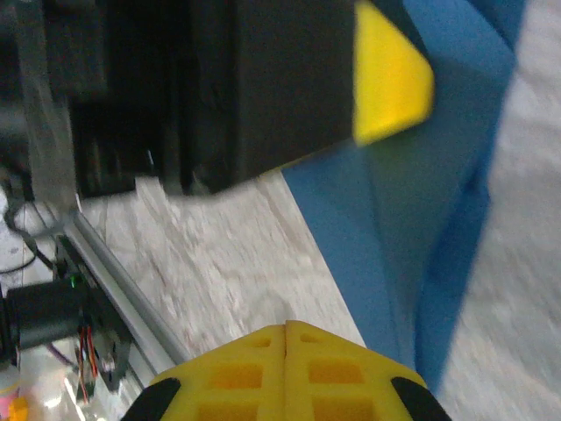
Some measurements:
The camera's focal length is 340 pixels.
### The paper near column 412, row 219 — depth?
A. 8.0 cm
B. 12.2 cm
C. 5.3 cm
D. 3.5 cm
B

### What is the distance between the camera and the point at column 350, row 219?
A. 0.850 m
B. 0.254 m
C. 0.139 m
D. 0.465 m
C

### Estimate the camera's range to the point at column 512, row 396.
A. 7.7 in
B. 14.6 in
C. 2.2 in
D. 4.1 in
D

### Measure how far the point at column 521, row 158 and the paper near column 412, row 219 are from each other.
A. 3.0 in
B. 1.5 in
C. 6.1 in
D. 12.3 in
B

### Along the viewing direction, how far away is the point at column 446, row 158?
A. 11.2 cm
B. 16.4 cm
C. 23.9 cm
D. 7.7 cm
A

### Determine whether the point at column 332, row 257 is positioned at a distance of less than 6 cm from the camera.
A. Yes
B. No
B

